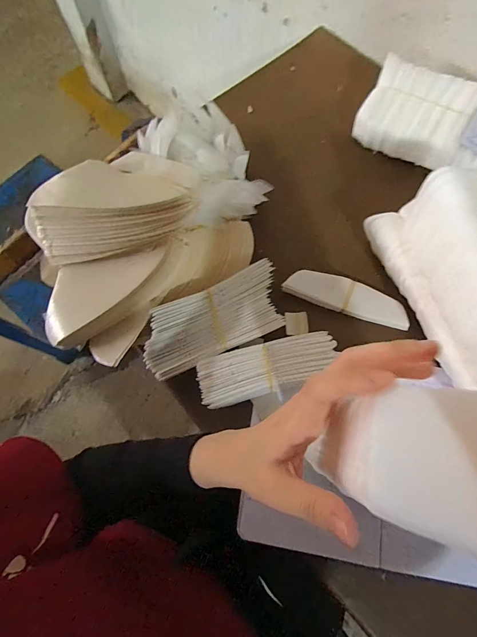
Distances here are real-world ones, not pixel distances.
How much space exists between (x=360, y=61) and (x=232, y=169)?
39.4 cm

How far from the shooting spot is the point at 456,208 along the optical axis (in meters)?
0.339

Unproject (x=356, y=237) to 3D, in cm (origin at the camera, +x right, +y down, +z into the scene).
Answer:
(19.4, -13.3, 55.3)

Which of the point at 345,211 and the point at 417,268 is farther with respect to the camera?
the point at 345,211

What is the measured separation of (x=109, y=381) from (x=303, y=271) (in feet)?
2.827

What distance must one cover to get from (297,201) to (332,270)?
137mm

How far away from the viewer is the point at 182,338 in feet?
1.434

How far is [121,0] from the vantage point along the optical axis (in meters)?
1.122

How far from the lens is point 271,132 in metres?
0.605

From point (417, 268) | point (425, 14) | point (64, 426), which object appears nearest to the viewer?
point (417, 268)

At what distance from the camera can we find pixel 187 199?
0.403 metres

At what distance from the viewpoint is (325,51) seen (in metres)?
0.669

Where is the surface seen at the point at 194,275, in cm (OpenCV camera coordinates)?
(-6.2, -6.2, 48.1)

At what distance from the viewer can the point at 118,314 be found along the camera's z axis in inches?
17.01

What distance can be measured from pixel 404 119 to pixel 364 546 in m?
0.609

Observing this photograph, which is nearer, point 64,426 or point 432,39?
point 432,39

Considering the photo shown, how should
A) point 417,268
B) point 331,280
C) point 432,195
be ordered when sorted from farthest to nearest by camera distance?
1. point 331,280
2. point 417,268
3. point 432,195

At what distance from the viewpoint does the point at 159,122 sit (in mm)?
511

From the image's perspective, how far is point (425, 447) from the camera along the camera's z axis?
168 millimetres

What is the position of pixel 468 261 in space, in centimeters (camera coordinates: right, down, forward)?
(22.7, -5.6, 33.2)

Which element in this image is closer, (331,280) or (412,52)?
(331,280)

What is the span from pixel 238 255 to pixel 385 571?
440mm

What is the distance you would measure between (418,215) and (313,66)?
463 millimetres
